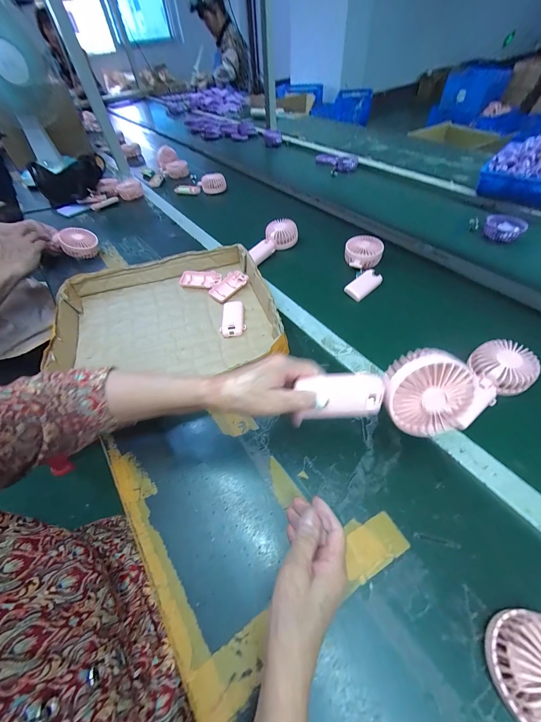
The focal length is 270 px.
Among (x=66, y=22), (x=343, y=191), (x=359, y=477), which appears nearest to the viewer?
(x=359, y=477)

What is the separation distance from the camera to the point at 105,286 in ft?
2.113

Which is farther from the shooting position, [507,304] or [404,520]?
[507,304]

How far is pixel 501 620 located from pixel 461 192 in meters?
1.140

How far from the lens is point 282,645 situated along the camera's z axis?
0.204 m

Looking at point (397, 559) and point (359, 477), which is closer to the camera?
point (397, 559)

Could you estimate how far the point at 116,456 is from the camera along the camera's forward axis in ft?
1.317

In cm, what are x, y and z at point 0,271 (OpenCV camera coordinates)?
(-65.7, -21.8, 65.0)

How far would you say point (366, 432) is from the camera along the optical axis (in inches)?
15.95

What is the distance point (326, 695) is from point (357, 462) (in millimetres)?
224

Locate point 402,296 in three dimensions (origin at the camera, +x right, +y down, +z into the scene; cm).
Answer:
(32.4, -15.9, 65.7)

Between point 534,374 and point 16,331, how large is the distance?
115.0 centimetres

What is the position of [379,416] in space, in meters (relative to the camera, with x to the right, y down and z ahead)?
(0.170, 0.087, 0.418)

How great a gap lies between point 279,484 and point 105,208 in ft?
3.898

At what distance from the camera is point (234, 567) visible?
31.3cm

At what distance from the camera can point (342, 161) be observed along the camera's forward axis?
1.135m

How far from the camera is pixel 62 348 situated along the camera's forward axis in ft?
1.654

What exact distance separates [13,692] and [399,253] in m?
0.886

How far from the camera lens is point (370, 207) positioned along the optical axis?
1047 mm

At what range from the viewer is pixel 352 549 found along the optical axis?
0.319 m

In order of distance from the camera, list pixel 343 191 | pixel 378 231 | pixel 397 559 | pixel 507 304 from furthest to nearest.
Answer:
pixel 343 191 > pixel 378 231 > pixel 507 304 > pixel 397 559

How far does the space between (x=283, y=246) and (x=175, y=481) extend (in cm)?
63.6
